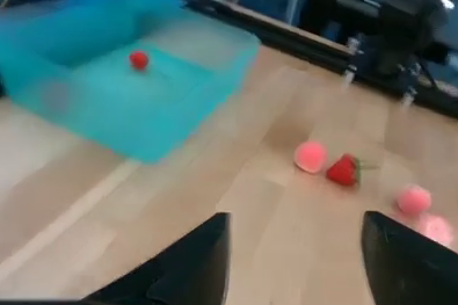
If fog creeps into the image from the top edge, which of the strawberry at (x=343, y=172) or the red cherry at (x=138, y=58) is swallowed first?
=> the red cherry
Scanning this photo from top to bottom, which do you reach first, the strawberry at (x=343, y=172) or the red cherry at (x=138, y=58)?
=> the red cherry
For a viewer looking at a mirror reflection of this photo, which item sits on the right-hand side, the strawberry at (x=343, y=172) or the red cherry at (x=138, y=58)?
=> the red cherry
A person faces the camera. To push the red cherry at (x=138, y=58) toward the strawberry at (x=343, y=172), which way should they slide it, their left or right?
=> left
